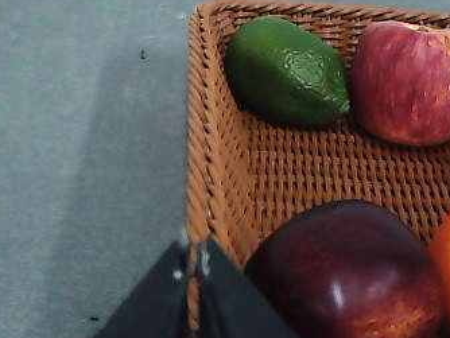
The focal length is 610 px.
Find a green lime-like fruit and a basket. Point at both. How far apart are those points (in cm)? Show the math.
Green lime-like fruit: at (287, 70), depth ≈ 34.9 cm
Basket: at (256, 152), depth ≈ 35.0 cm
Difference in the image plane ≈ 5.0 cm
Depth difference = 35.0 − 34.9 = 0.1 cm
Total distance = √(difference in the image plane² + depth difference²) = √(5.0² + 0.1²) = 5.0 cm
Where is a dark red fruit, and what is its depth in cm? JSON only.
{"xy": [350, 280], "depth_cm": 19.9}
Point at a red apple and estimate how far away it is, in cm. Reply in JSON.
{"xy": [414, 81], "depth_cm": 33.0}
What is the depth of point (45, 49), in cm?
46.6
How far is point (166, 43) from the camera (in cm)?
49.2
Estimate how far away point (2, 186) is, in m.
0.326
